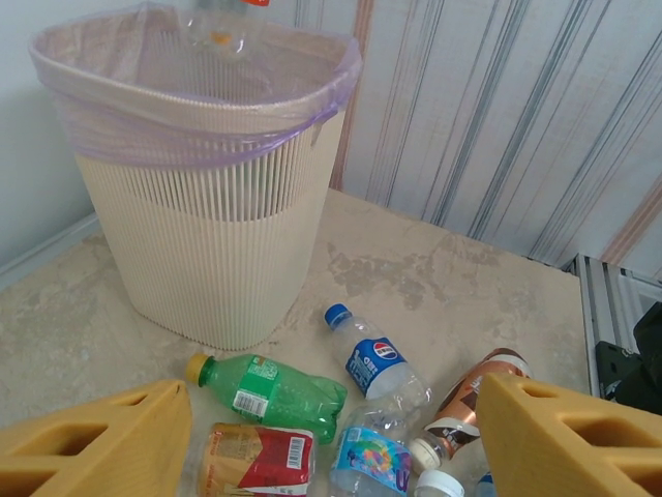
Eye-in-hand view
(1) Is pixel column 483, row 89 farther from the camera than pixel column 98, row 302, or is it the other way around?
Options: pixel column 98, row 302 | pixel column 483, row 89
Solution: pixel column 483, row 89
(2) Tell me the distance from the viewpoint to pixel column 516, row 195.
Options: 70.8 centimetres | 112.3 centimetres | 44.6 centimetres
Solution: 70.8 centimetres
(3) Estimate the distance from the camera to pixel column 438, row 35.
Options: 33.9 centimetres | 62.6 centimetres
Solution: 62.6 centimetres
